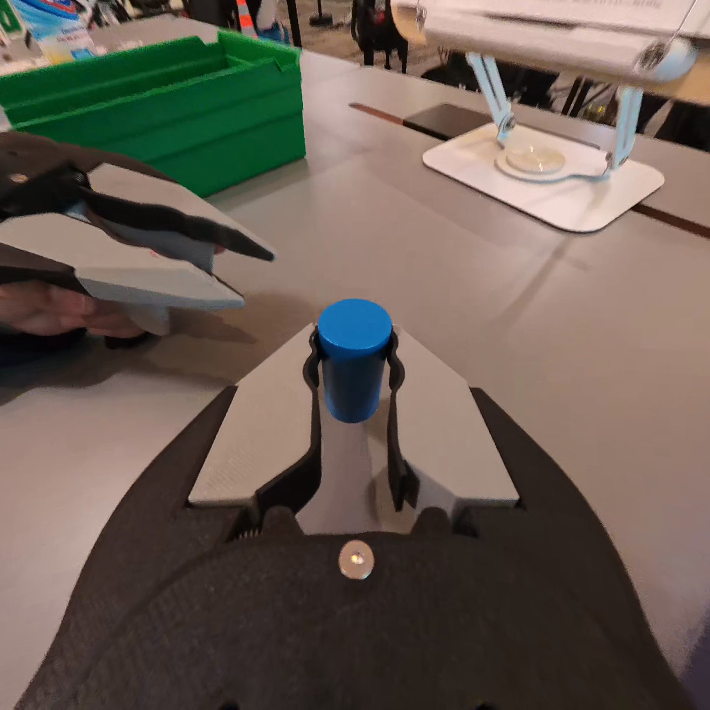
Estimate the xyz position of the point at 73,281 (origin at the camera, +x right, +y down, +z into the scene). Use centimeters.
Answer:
(-11.7, -3.1, 12.4)

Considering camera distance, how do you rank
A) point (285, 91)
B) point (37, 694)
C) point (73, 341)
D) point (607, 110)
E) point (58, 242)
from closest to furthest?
point (37, 694) → point (58, 242) → point (73, 341) → point (285, 91) → point (607, 110)

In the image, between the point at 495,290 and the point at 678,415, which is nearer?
the point at 678,415

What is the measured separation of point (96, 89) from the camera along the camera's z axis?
374 millimetres

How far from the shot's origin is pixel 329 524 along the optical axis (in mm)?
157

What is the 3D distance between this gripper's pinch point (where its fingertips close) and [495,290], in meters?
0.154

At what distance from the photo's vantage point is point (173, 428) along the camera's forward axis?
193 mm

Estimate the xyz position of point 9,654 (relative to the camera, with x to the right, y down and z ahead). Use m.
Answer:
(-0.156, 0.136, 0.135)

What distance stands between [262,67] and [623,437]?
44.5 centimetres

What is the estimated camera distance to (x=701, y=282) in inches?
9.34

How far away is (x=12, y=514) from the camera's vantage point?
168mm

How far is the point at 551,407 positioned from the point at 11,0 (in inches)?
35.85

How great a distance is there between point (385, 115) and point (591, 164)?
12.08 inches

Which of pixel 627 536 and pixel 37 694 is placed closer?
pixel 37 694

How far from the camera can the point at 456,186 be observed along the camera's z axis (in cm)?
34.0

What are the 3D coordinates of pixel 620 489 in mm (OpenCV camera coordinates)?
(141, 71, 158)

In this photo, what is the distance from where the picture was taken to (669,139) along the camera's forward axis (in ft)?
3.669

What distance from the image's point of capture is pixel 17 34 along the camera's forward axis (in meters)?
1.153

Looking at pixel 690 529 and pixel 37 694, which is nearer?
pixel 37 694

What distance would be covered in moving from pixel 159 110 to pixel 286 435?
358 millimetres

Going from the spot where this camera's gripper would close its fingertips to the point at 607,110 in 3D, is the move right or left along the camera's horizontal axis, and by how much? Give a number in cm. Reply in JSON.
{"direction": "right", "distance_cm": 145.8}

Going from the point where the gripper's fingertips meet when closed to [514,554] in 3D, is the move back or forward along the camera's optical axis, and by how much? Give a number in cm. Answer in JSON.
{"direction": "back", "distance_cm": 9.9}

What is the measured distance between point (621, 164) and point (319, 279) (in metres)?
0.336

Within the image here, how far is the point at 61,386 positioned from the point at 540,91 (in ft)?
8.572

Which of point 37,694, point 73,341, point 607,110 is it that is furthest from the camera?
point 607,110

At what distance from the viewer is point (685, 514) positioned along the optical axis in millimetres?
150

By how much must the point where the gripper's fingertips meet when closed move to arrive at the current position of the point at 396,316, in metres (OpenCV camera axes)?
(0.033, -0.016, 0.083)
